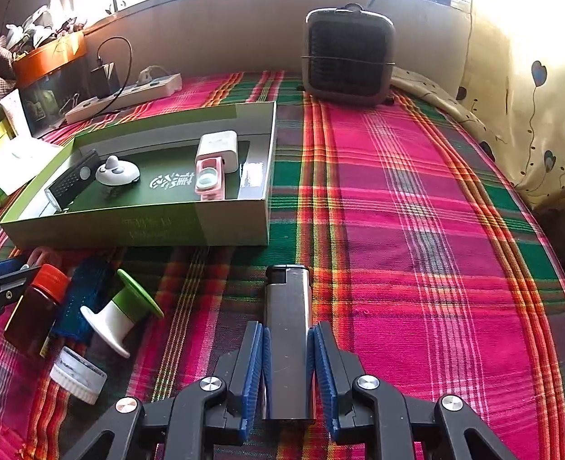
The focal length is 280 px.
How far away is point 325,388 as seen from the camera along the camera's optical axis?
0.252 feet

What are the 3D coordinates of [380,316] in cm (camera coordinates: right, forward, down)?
(4.9, 12.9, 4.3)

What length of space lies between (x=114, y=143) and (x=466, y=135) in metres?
0.432

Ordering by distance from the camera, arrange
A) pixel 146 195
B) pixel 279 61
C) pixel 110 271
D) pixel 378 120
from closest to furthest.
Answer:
1. pixel 110 271
2. pixel 146 195
3. pixel 378 120
4. pixel 279 61

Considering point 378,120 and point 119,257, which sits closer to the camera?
point 119,257

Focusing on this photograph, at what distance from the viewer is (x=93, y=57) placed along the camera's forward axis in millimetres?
509

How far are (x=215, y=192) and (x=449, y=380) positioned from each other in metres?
0.170

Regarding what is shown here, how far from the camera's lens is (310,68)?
1.057 ft

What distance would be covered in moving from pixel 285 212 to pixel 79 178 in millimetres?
204

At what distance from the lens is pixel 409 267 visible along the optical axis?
0.150m

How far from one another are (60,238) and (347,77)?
1.150 feet

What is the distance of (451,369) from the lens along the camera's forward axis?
0.105 m

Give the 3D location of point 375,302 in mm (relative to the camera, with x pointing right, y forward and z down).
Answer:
(48, 135, 37)

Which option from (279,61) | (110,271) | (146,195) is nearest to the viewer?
(110,271)

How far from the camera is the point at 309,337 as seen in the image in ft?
0.379

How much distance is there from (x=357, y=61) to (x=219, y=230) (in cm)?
28.2

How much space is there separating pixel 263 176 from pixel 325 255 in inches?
3.43

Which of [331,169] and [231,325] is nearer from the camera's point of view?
[231,325]

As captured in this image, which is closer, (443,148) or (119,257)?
(119,257)

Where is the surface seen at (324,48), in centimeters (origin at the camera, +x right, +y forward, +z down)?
(5.1, 29.7, -23.2)

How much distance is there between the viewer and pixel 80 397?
82mm

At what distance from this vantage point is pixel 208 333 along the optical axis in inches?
4.99

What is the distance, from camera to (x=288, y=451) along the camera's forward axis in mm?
86
